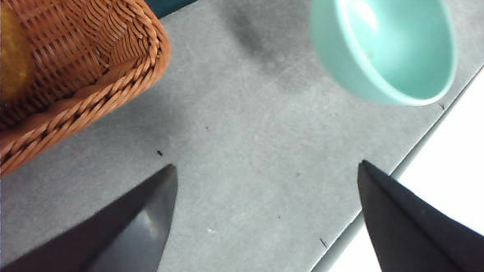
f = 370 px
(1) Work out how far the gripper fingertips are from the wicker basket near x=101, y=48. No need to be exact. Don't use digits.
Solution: two hundred twenty millimetres
